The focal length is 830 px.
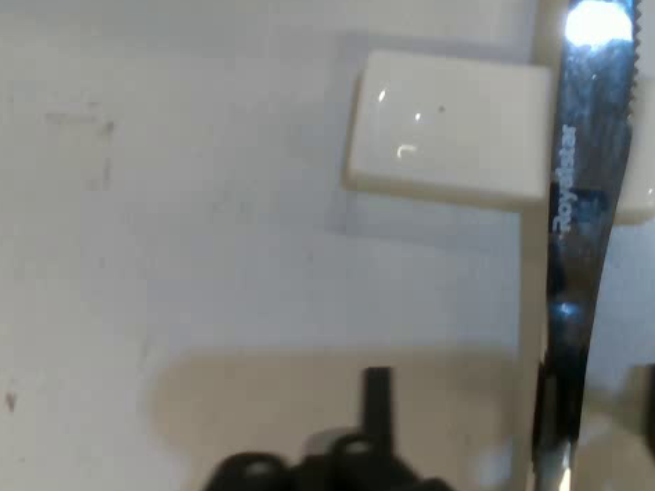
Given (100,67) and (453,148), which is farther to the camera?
(100,67)

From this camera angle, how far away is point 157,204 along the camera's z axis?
22.5cm

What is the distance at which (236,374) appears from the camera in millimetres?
219

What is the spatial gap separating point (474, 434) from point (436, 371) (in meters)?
0.018

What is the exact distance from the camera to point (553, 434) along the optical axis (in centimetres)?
19.8

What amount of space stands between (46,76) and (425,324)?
122mm

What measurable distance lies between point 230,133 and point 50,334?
72 mm

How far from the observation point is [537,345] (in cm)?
20.5

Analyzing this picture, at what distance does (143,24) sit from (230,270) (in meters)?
0.070

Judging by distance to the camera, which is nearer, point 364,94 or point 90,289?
point 364,94

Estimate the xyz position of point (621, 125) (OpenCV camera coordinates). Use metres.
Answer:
(0.066, -0.027, 0.187)

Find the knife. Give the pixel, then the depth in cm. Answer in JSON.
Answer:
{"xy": [580, 223], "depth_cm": 19.1}

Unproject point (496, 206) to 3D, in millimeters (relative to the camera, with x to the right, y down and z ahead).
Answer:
(42, -10, 205)

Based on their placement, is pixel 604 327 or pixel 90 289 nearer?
pixel 604 327

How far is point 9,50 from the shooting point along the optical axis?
234mm

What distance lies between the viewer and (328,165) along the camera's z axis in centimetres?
21.7

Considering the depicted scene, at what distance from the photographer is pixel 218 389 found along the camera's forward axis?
22.0 centimetres

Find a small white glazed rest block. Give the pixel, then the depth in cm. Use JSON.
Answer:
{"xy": [456, 139], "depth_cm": 19.5}

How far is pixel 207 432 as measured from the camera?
0.220 m
